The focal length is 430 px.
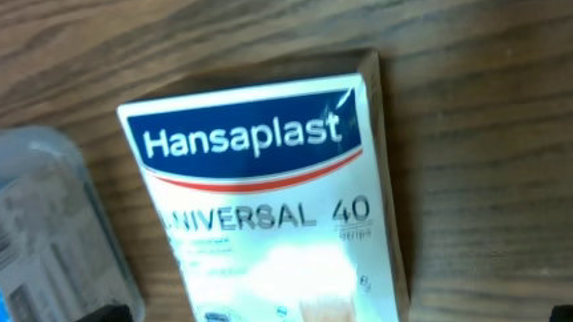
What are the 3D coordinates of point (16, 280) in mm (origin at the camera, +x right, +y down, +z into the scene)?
(-95, 42, 162)

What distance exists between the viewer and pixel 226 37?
16.1 cm

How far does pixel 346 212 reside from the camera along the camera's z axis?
127 millimetres

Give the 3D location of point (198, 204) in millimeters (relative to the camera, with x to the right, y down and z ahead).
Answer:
(-28, 14, 142)

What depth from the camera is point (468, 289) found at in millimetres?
166

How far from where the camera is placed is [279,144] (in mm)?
126

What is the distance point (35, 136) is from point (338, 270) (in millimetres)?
143

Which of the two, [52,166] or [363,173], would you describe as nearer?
[363,173]

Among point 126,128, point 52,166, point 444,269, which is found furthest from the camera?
point 52,166

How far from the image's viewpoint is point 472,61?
0.14 m

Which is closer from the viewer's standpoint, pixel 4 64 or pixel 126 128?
pixel 126 128

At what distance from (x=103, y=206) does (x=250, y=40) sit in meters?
0.11

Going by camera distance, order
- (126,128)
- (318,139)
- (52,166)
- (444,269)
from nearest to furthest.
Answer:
(318,139), (126,128), (444,269), (52,166)

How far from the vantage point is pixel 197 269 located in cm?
15.3

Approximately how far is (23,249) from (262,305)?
0.09m

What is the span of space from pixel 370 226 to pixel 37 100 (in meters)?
0.16

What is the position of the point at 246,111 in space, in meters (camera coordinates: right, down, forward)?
(-0.011, -0.014, 0.126)

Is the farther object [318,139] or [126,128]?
[126,128]

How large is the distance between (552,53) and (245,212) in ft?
0.35

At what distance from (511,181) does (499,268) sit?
37mm

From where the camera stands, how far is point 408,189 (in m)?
0.16

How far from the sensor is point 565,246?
0.15 m

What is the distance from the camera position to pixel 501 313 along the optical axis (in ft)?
0.54
